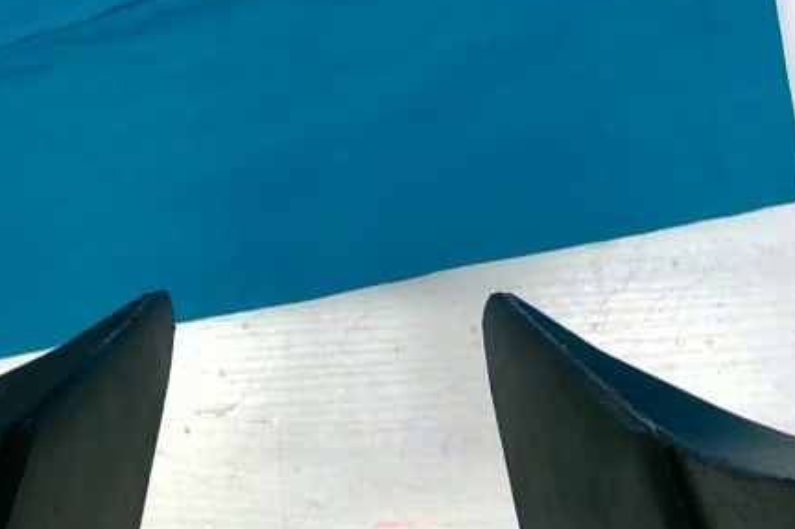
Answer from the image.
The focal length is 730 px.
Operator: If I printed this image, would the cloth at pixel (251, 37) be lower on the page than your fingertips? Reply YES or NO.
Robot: NO.
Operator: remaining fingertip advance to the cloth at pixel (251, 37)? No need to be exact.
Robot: Something like 12 centimeters.
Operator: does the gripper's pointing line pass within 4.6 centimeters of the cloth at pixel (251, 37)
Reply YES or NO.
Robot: YES.
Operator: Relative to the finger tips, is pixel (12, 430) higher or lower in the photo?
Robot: Pixel (12, 430) is lower in the photo.
